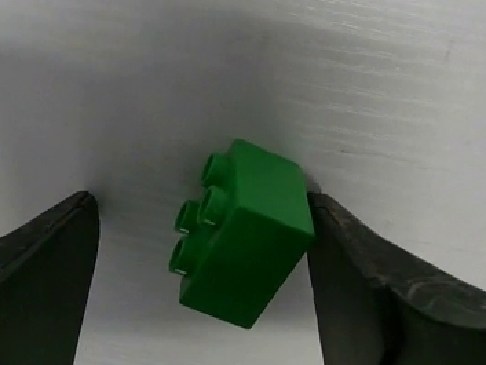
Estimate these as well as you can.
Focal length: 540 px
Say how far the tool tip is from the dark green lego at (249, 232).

~35 millimeters.

